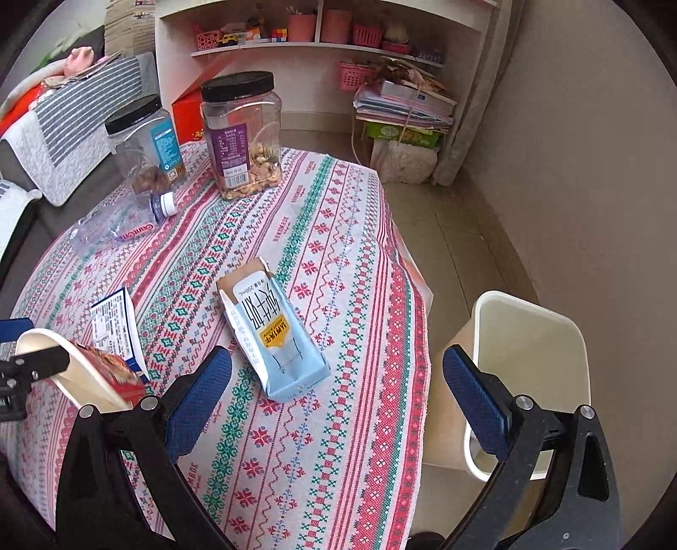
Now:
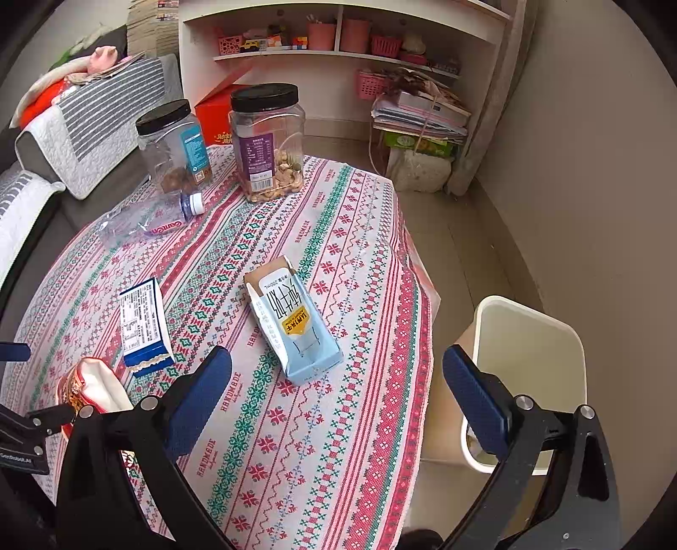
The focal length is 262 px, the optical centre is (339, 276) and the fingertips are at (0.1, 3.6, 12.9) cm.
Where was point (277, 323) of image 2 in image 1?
[254, 334]
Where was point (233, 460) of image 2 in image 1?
[218, 486]
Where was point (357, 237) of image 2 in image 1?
[341, 233]
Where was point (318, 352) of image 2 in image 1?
[301, 367]
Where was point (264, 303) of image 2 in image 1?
[239, 311]
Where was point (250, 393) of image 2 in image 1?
[230, 413]
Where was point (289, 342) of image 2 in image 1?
[268, 356]
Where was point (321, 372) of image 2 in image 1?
[306, 389]
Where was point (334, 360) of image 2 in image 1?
[319, 375]
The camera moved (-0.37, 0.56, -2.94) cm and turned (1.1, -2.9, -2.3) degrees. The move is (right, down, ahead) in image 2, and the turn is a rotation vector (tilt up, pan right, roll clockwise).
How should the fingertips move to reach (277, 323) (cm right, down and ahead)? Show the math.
Match in image 1: (254, 334)
Lens distortion: too large to triangulate
Estimated depth: about 23.4 cm
Right of the camera: about -5.7 cm
Down from the camera: about 4.3 cm
From the fingertips = (right, down, depth) - fingertips = (-5.7, 4.3, 23.4) - (0.1, 3.6, 12.9) = (-5.8, 0.7, 10.5) cm
Between the fingers? no
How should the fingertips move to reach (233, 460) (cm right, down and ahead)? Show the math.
Match in image 1: (218, 486)
Lens distortion: too large to triangulate
Estimated depth: about 17.3 cm
Right of the camera: about -9.3 cm
Down from the camera: about 16.2 cm
From the fingertips = (right, down, depth) - fingertips = (-9.3, 16.2, 17.3) - (0.1, 3.6, 12.9) = (-9.4, 12.6, 4.4) cm
Between the fingers? no
